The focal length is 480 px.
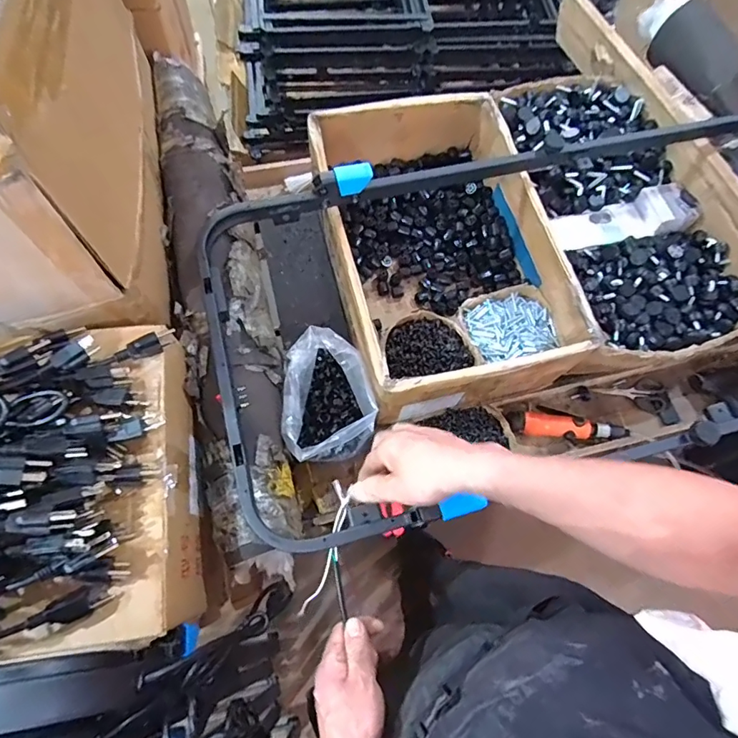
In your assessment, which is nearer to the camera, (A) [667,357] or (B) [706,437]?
(B) [706,437]

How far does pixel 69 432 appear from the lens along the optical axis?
0.486 metres

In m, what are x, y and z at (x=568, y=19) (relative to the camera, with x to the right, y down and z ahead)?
(0.445, -0.781, 1.068)

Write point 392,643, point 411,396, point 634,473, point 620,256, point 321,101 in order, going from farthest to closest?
point 321,101
point 392,643
point 620,256
point 411,396
point 634,473

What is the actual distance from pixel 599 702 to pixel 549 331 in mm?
602

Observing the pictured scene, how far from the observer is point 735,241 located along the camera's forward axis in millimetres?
840

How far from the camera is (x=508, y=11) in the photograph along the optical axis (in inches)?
81.63

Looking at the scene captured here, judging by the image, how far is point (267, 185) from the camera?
105.4 centimetres

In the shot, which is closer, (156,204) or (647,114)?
(156,204)

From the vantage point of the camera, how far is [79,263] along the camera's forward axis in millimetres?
497

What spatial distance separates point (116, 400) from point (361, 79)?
1.518 metres

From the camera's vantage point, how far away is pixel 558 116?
950 millimetres

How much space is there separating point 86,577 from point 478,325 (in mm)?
636

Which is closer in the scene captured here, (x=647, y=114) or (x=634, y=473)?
(x=634, y=473)

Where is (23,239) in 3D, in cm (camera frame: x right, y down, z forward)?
(-32.6, -12.2, 45.0)

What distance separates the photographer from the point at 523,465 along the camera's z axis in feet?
1.430

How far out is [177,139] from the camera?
0.768 metres

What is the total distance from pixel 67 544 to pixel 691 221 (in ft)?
3.557

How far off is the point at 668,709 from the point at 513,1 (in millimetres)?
2484

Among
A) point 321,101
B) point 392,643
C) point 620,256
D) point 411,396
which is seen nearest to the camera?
point 411,396

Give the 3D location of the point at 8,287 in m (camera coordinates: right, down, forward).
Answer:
(-0.371, -0.084, 0.491)

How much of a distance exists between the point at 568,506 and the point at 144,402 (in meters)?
0.453

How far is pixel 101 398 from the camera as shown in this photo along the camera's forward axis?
526mm
